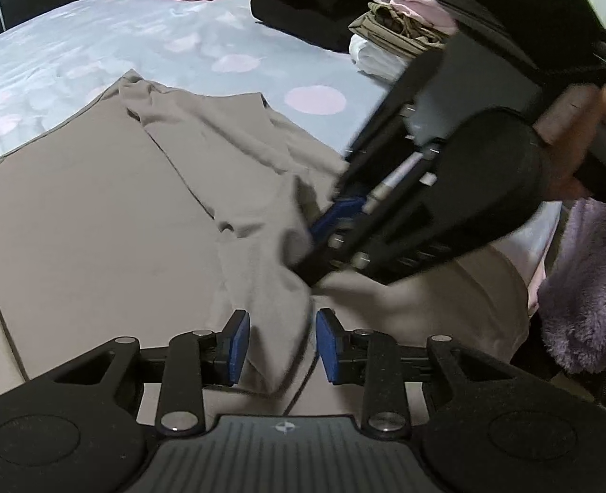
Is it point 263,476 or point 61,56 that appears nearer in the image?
point 263,476

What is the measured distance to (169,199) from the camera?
26.0 centimetres

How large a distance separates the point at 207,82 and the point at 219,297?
0.31 m

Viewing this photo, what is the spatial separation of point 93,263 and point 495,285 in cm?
29.1

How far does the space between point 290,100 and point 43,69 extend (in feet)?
1.65

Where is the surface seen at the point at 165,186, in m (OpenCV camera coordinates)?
(-0.111, -0.048, 0.269)

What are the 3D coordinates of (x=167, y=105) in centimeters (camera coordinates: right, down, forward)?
(-14.4, -15.0, 33.7)

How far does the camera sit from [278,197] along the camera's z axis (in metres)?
0.25

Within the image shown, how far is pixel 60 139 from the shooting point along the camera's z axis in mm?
310

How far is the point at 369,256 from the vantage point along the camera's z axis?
0.15m

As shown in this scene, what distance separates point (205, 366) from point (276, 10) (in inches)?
24.46

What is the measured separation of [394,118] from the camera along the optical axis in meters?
0.18

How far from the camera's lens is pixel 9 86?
43.1cm

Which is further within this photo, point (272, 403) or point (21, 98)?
point (21, 98)

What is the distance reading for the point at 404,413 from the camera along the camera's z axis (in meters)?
0.07

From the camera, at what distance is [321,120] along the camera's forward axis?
13.70 inches

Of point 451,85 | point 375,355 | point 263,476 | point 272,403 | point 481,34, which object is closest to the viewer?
point 263,476
